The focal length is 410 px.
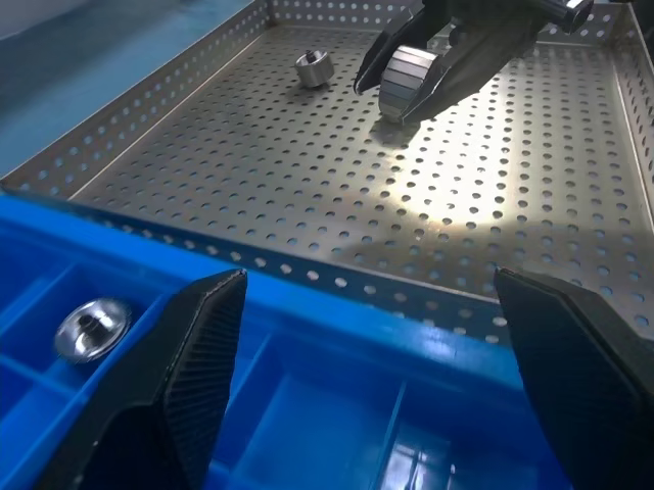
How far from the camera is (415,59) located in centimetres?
19.7

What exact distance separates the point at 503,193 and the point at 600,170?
0.254 ft

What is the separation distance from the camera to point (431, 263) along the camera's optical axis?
23.8 cm

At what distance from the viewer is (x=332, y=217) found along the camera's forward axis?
0.889ft

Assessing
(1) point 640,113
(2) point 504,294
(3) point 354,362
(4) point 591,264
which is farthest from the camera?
(1) point 640,113

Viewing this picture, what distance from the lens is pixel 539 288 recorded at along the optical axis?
83 millimetres

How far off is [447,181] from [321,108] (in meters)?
0.147

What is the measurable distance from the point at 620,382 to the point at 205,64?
462 millimetres

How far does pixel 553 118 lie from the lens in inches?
13.02

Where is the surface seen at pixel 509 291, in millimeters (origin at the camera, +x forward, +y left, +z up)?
(95, -43, -11)

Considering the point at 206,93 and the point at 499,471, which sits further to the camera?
the point at 206,93

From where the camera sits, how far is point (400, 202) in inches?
10.84

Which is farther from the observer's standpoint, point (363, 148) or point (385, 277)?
point (363, 148)

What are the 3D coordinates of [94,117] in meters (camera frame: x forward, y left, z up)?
(0.320, 0.190, 0.106)

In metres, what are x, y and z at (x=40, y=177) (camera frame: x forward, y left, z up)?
(0.291, 0.213, 0.052)

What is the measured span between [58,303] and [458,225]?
228mm

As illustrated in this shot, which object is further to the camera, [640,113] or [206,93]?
[206,93]

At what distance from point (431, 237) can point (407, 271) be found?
3.2 cm

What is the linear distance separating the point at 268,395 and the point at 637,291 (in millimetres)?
202

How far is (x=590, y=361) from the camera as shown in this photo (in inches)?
2.61

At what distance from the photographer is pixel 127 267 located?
175mm

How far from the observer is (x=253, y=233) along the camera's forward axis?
0.881ft

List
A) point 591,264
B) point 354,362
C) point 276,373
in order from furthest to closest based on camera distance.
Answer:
point 591,264
point 276,373
point 354,362
